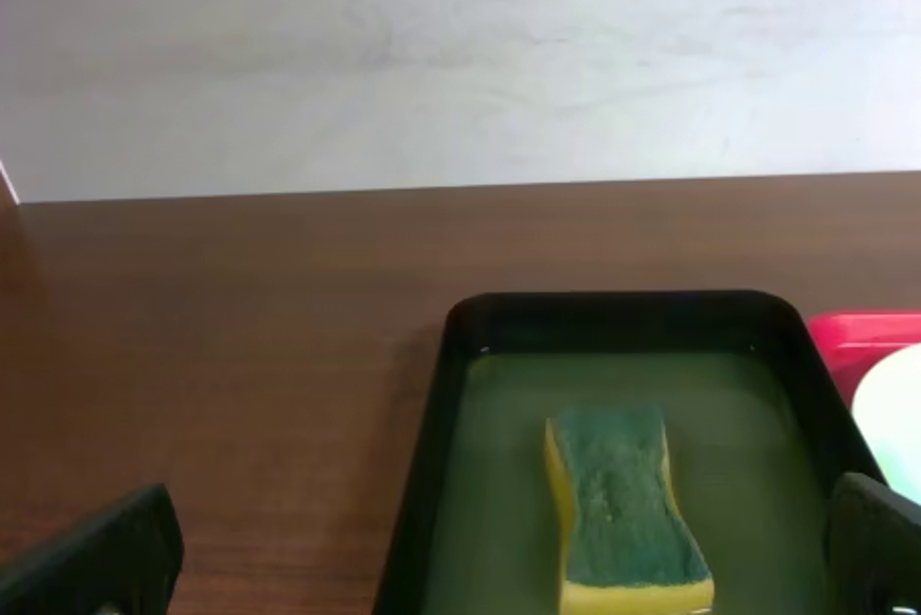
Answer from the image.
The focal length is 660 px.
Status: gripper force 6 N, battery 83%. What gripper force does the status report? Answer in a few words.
6 N
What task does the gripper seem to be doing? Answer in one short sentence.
It seems to be picking up a sponge from a tray or placing it there.
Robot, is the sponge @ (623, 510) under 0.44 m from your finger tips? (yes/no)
yes
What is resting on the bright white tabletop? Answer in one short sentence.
The tabletop is brown, not white, and it has a dark tray and part of a red one on it.
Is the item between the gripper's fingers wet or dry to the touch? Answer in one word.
Unknown
